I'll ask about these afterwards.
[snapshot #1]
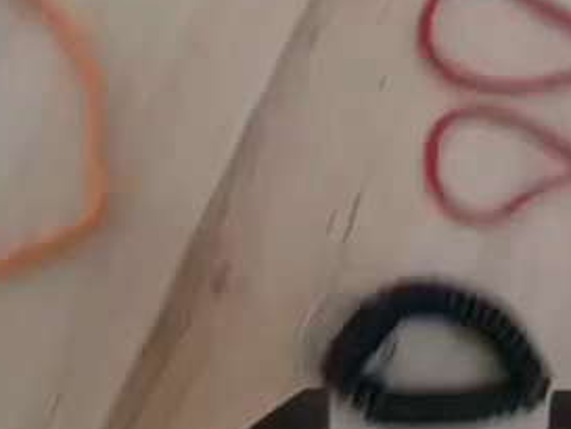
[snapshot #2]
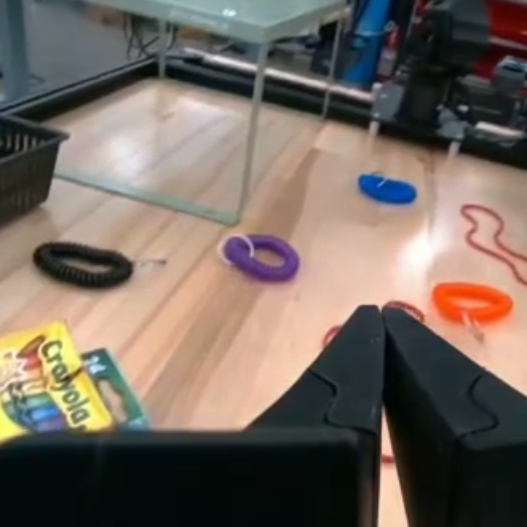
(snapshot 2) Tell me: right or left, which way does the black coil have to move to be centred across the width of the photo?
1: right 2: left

1

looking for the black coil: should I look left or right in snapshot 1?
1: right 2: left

1

